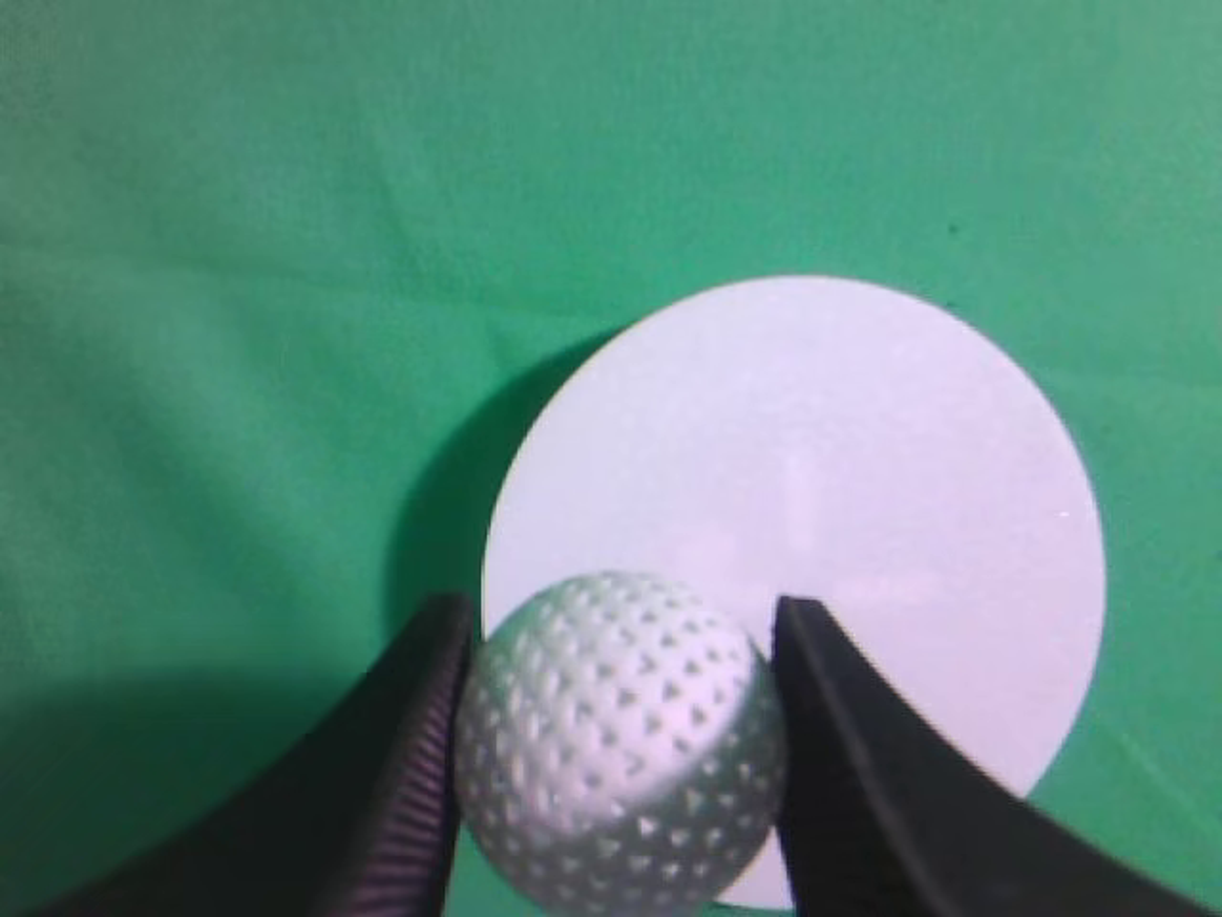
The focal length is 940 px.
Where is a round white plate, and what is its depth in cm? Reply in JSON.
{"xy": [816, 438], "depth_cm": 18.3}
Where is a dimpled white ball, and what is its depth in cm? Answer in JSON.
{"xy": [621, 749], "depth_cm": 9.3}
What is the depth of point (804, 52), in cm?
19.5
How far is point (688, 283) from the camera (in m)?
0.19
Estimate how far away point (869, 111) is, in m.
0.19
